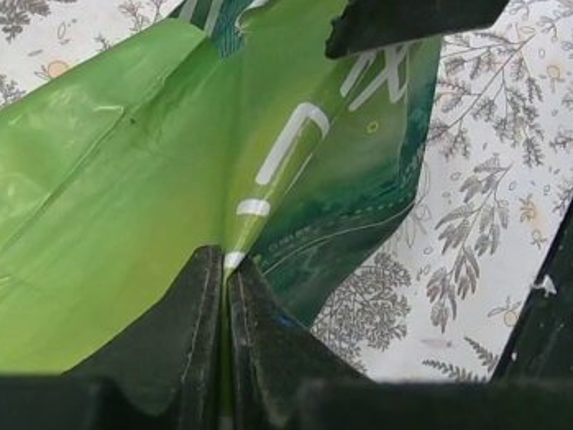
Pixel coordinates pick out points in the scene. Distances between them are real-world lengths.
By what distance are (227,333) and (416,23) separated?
69 mm

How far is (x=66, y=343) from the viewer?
0.151m

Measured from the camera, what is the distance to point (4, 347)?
0.147 meters

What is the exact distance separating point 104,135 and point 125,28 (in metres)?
0.167

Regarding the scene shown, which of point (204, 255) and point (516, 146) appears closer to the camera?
point (204, 255)

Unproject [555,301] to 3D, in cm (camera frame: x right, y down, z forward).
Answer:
(14.9, 4.8, 37.4)

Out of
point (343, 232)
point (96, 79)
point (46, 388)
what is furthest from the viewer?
point (343, 232)

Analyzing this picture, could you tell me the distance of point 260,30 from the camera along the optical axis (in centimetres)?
15.9

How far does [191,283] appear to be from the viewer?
0.118 metres

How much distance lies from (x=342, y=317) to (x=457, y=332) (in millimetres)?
65

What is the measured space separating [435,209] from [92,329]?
243mm

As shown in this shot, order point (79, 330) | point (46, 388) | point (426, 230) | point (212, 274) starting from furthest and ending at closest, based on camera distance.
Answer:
1. point (426, 230)
2. point (79, 330)
3. point (212, 274)
4. point (46, 388)

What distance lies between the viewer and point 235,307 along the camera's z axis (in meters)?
0.108

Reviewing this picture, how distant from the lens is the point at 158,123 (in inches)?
7.09

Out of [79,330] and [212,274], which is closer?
[212,274]

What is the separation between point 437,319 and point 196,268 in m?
0.241

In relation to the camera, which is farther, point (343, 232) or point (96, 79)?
point (343, 232)

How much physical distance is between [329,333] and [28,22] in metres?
0.214

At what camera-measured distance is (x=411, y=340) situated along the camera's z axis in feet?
1.099

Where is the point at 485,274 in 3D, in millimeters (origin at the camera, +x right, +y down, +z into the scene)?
(106, 32, 359)

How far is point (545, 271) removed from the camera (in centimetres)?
37.6

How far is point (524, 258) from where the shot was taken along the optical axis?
370 mm

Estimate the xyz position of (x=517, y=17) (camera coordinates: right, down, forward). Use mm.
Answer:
(145, -125, 412)
